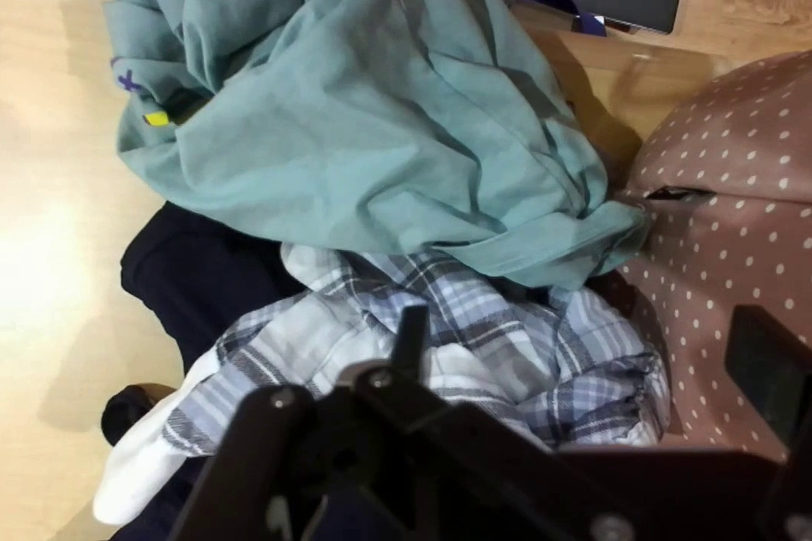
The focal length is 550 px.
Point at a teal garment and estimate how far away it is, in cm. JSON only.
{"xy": [383, 140], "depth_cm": 28.4}
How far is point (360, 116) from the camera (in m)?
0.281
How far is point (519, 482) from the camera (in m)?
0.080
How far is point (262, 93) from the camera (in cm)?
27.6
